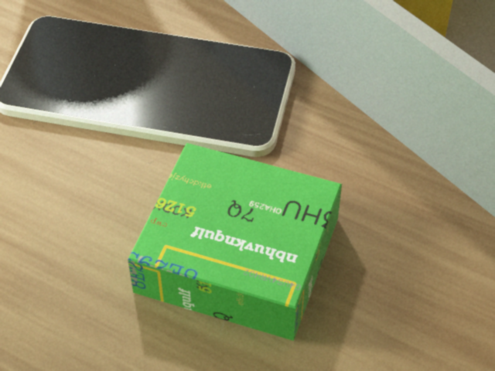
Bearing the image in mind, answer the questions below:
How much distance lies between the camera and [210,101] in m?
0.56

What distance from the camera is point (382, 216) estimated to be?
52.5 cm

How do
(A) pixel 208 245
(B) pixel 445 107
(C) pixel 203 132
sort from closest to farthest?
(A) pixel 208 245, (B) pixel 445 107, (C) pixel 203 132

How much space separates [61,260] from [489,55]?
0.889 feet

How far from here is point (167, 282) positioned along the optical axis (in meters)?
0.48

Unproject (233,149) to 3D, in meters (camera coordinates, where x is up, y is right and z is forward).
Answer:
(0.019, -0.007, 0.546)

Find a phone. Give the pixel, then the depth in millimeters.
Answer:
(149, 85), 571 millimeters

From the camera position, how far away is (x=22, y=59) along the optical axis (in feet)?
1.91

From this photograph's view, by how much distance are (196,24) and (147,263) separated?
0.19 meters

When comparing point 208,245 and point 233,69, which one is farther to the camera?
point 233,69

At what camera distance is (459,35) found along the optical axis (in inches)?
23.75

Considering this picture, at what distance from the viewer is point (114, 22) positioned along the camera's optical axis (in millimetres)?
614

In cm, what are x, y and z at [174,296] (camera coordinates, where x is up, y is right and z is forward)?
(-5.2, -3.4, 48.5)

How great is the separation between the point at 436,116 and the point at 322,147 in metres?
0.07

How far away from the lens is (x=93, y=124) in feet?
1.82

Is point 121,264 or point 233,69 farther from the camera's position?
point 233,69

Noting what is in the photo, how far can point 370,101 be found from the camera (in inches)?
21.99

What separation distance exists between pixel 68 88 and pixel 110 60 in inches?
1.20
